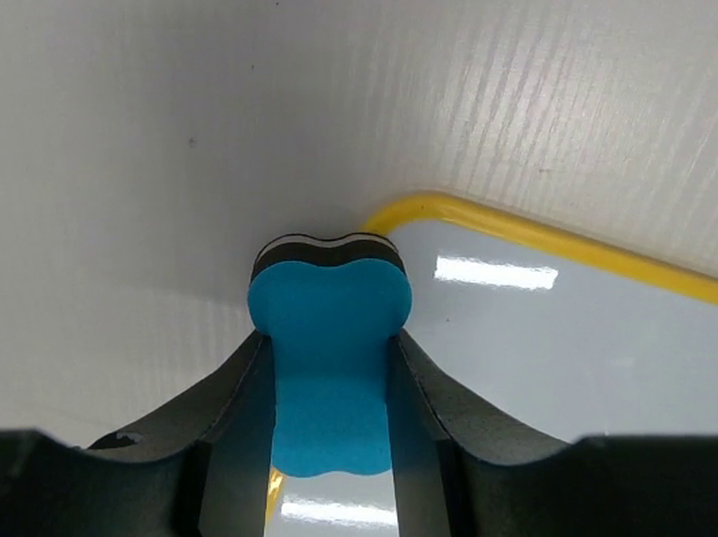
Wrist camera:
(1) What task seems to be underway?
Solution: Probably wiping a whiteboard
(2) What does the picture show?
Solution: A dark gripper holds a blue and black eraser with wavy ends over the corner of a yellow-framed whiteboard on a pale surface.
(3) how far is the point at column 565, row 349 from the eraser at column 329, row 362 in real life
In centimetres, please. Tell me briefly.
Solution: Estimated: 7.7 centimeters.
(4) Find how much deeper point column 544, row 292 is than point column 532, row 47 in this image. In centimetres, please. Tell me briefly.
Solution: 2.7 centimeters more distance.
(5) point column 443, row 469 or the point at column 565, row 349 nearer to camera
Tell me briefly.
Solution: Point column 443, row 469 is the nearer one.
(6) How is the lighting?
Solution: The scene is fairly evenly lit, with bright reflections on the glossy surface and a soft shadow on the left.
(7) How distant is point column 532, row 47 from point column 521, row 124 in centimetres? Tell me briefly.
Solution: Approximately 1.8 centimeters.
